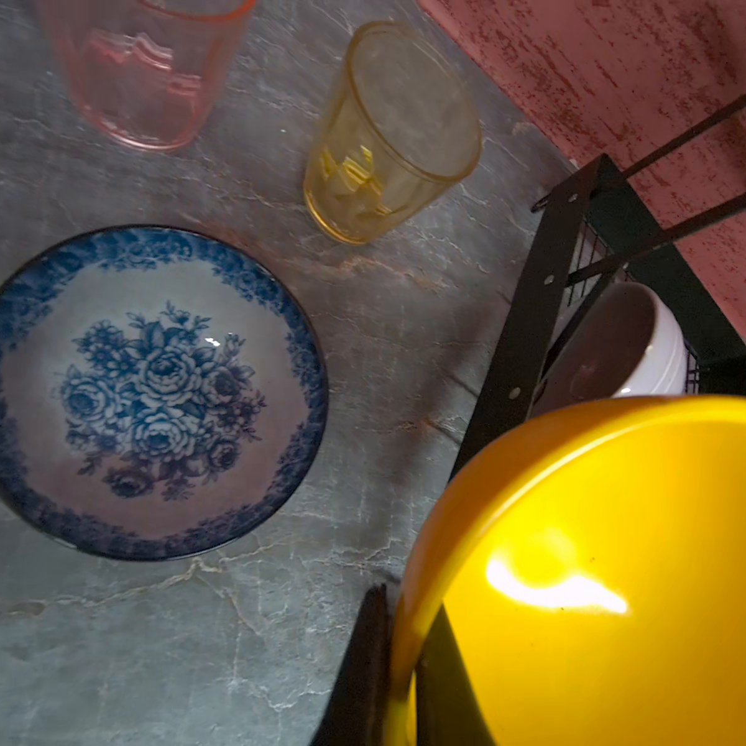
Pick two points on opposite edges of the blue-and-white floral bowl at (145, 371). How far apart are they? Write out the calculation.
Real span ≈ 11.5 cm
Opposite edges: (144, 226), (144, 559)
Span in the image = 559 − 226 = 333 px
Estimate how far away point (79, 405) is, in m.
0.174
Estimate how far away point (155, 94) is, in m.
0.187
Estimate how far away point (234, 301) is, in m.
0.198
